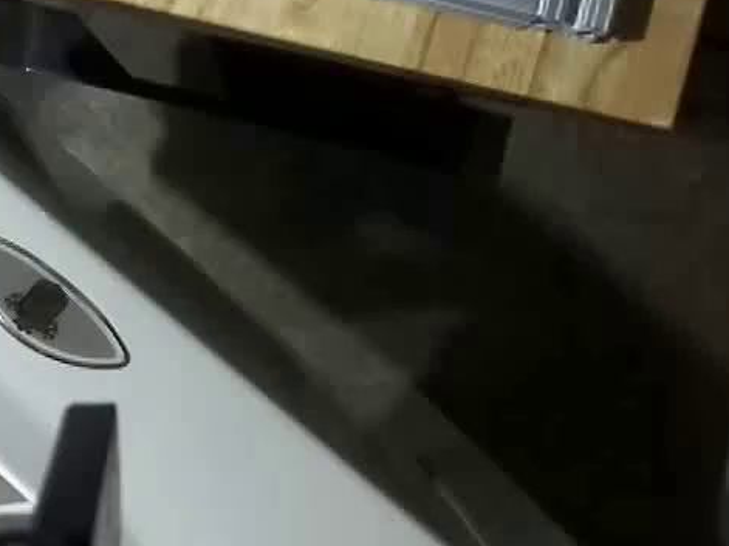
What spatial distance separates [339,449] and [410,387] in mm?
863

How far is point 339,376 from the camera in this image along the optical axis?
1.422 metres

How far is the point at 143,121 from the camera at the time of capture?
137.2 cm

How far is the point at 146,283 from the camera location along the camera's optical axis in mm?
557

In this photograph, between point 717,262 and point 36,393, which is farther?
point 717,262

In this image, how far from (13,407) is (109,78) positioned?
79.1 cm

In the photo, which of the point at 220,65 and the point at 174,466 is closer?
the point at 174,466

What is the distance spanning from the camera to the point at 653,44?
62.1 centimetres

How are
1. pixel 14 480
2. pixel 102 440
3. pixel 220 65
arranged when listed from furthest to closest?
pixel 220 65 > pixel 14 480 > pixel 102 440

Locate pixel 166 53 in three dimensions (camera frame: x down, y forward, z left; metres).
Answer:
(-0.243, 1.246, 0.220)

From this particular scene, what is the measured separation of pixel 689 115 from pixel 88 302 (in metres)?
1.067

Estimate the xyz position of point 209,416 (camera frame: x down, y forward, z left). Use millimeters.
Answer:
(69, 540, 75)

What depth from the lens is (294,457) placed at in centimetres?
55.2

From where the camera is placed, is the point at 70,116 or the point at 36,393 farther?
the point at 70,116

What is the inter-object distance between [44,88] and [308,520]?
951 mm

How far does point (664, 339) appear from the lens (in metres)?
1.459

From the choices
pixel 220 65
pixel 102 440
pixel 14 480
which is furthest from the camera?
pixel 220 65

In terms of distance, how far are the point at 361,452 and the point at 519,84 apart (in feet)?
0.695

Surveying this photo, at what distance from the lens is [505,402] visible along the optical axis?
1446 millimetres

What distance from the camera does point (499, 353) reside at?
4.722ft

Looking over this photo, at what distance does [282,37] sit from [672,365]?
3.233ft

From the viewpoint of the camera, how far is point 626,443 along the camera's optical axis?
1.466 meters

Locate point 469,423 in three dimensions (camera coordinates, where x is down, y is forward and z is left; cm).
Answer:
(18.9, 144.3, -12.8)
